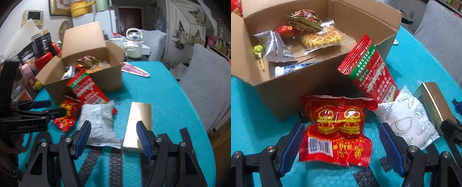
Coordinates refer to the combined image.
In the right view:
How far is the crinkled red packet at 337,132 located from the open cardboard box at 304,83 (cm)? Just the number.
6.9

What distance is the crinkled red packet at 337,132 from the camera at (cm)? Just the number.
14.5

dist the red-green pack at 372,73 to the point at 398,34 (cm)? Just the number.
30.8

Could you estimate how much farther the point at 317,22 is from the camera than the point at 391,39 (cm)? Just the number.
4.4

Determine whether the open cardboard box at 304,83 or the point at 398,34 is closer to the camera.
open cardboard box at 304,83

